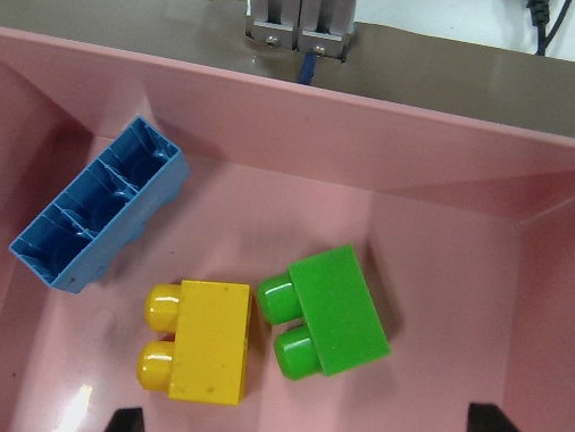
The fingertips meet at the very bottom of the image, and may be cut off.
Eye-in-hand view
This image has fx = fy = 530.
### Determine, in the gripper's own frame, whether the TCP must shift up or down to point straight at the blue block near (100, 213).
To aim directly at the blue block near (100, 213), the end effector must shift, in its own frame, up.

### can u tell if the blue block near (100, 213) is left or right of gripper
The side of the gripper that the blue block near (100, 213) is on is the left.

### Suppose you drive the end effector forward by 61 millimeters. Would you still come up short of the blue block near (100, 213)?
yep

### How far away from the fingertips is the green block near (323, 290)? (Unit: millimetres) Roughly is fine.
Measured from the fingertips, the green block near (323, 290) is 131 millimeters away.

